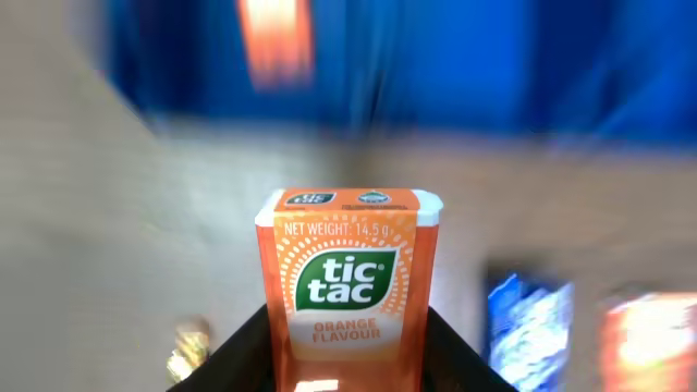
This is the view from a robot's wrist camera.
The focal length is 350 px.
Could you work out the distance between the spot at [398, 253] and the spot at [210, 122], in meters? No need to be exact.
0.16 meters
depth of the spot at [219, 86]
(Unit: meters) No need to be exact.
0.19 meters
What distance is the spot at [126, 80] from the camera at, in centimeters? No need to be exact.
19 centimeters
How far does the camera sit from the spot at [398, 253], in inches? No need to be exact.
3 inches
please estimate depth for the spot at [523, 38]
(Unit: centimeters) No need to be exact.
20 centimeters
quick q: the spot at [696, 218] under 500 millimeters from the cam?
yes
